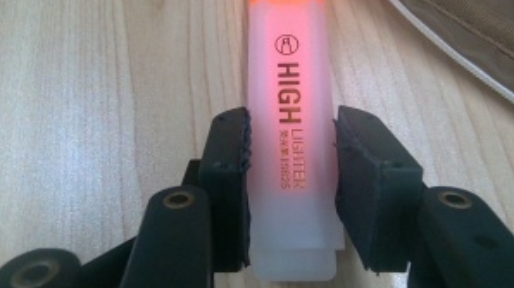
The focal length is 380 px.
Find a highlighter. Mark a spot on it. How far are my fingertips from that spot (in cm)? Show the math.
Where the fingertips would meet: at (289, 138), depth ≈ 11.2 cm
Highlighter: at (297, 238), depth ≈ 8.1 cm
Forward = object depth − fingertip depth = 8.1 − 11.2 = -3.1 cm
Right of the fingertips ≈ -0.1 cm
Down from the fingertips ≈ 2.0 cm
Total distance = √(forward² + right² + down²) = √((-3.1)² + (-0.1)² + 2.0²) = 3.7 cm
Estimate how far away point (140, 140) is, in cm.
11.9
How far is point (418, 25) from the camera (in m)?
0.119
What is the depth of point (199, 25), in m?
0.132
